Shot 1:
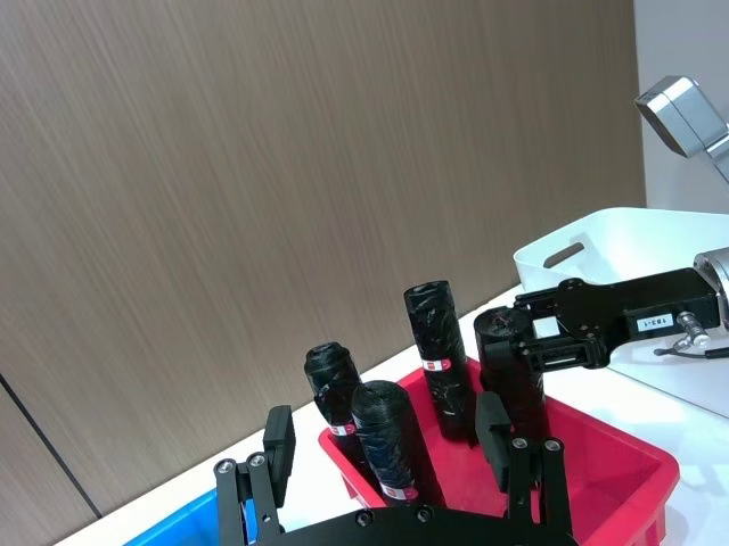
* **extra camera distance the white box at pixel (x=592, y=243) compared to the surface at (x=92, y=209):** 17 cm.
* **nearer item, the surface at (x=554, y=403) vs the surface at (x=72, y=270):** The surface at (x=554, y=403).
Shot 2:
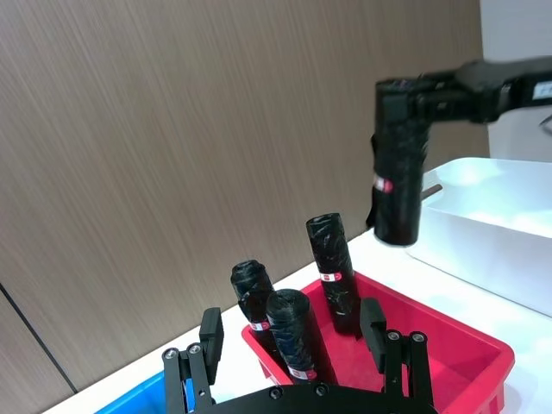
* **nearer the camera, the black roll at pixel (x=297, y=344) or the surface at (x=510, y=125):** The black roll at pixel (x=297, y=344).
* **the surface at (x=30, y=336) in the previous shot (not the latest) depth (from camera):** 45 cm.
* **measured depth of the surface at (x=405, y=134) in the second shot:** 28 cm.
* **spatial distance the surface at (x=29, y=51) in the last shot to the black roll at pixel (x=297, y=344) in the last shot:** 47 cm.
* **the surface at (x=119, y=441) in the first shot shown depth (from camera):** 51 cm.
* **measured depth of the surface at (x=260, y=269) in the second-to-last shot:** 55 cm.
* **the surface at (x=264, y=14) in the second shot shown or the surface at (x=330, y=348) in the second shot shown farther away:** The surface at (x=264, y=14) in the second shot shown.
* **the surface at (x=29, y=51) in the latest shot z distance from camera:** 42 cm.
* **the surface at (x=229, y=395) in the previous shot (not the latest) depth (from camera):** 56 cm.
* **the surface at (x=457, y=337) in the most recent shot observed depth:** 34 cm.
